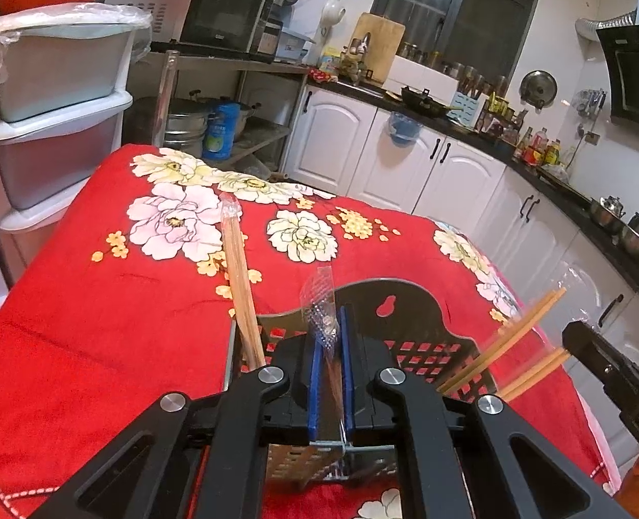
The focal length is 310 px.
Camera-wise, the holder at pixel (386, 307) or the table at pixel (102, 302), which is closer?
the holder

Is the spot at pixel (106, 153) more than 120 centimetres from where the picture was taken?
nope

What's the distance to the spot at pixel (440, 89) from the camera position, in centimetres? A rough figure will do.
181 centimetres

